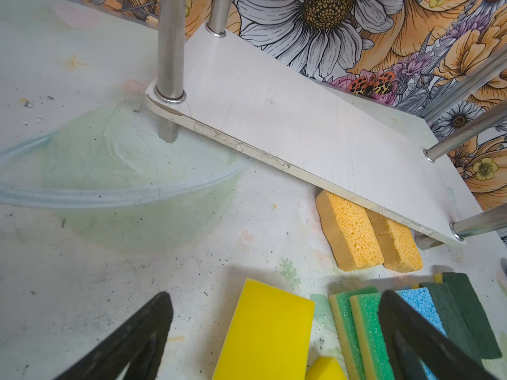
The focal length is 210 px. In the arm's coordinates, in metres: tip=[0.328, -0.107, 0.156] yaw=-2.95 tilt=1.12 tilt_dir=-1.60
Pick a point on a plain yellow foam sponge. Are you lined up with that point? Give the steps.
Plain yellow foam sponge: at (264, 351)
Where the gripper would land if lowered vertically: (211, 326)
Gap right in the picture ≈ 0.043 m
Gap up in the picture ≈ -0.019 m
Picture right, in the arm's axes = (cos(yaw), sin(yaw)) = (cos(-2.95), sin(-2.95)) = (-0.982, -0.190)
Picture up, in the arm's axes = (-sin(yaw), cos(yaw)) = (0.190, -0.982)
Move = gap right · picture right + gap up · picture up = 0.043 · (-0.982, -0.190) + (-0.019) · (0.190, -0.982) = (-0.046, 0.010) m
New position = tip + move = (0.328, -0.107) + (-0.046, 0.010) = (0.282, -0.097) m
Length of the move = √((-0.046)² + 0.010²) = 0.047 m
Lined up (within 0.02 m)? 0.047 ≥ 0.02, so no
